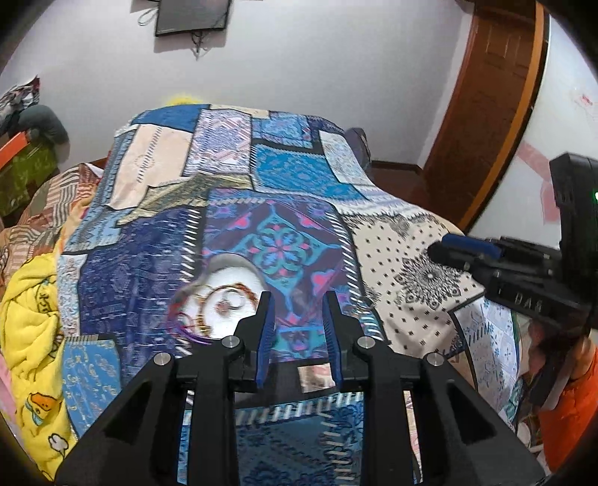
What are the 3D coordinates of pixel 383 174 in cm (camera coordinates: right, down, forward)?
(72.9, -57.9, 185.7)

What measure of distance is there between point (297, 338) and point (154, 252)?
0.19m

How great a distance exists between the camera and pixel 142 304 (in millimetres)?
194

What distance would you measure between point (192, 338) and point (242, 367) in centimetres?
13.4

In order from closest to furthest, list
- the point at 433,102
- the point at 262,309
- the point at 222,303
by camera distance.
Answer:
1. the point at 262,309
2. the point at 222,303
3. the point at 433,102

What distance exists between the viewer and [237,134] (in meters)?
0.59

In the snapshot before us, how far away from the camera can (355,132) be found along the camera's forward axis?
1.48m

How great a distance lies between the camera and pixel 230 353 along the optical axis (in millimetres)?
72

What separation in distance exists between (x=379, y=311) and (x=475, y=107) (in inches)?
79.26

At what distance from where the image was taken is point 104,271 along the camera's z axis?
215 mm

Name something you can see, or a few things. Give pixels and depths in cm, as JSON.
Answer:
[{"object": "patchwork bedspread", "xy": [292, 168], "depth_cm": 58.7}, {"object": "jewelry box", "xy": [224, 299], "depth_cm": 20.3}]

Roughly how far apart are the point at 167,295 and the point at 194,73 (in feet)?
4.37

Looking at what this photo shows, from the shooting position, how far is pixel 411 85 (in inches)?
54.01

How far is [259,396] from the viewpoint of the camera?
0.527 ft

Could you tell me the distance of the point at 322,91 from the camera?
1.28 metres

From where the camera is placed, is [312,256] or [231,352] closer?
[231,352]

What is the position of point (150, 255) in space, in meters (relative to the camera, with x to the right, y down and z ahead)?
(-0.176, 0.017, 0.230)

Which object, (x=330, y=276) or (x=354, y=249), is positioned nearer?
(x=330, y=276)
